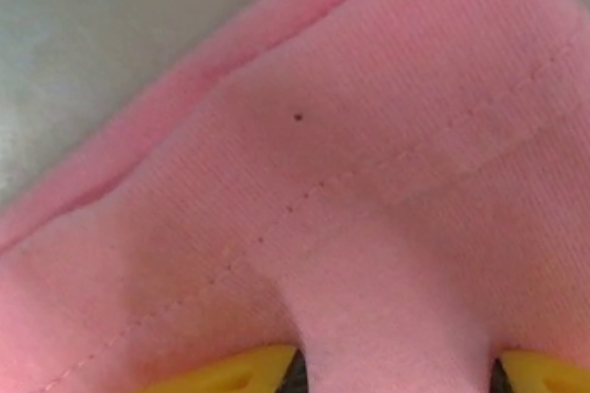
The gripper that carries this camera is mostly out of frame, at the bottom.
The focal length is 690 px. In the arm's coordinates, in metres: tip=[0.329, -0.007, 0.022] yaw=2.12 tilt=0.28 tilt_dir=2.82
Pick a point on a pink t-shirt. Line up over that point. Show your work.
Pink t-shirt: at (423, 179)
Where the gripper would land: (391, 361)
Error right in the image ~ 0.004 m
Error up in the image ~ 0.027 m
Image right, in the arm's axes = (cos(yaw), sin(yaw)) = (cos(2.12), sin(2.12)) = (-0.522, 0.853)
Image up, in the arm's axes = (-sin(yaw), cos(yaw)) = (-0.853, -0.522)
Move = error right * image right + error up * image up = 0.004 * (-0.522, 0.853) + 0.027 * (-0.853, -0.522) = (-0.025, -0.011) m
Goal = tip + move = (0.329, -0.007) + (-0.025, -0.011) = (0.304, -0.018) m
Distance to move = sqrt((-0.025)**2 + (-0.011)**2) = 0.027 m
Lined up to begin with (within 0.02 m)? 0.027 >= 0.02, so no
